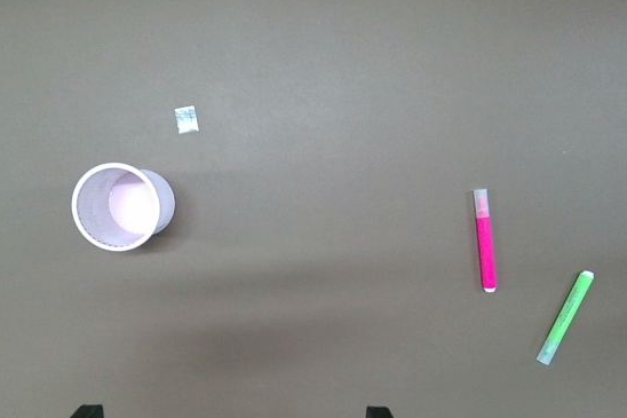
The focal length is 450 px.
Which half of the frame is the worse place to drop a tool that must not touch the cup, left or right?
left
Which side of the frame, right or left, holds the cup?
left
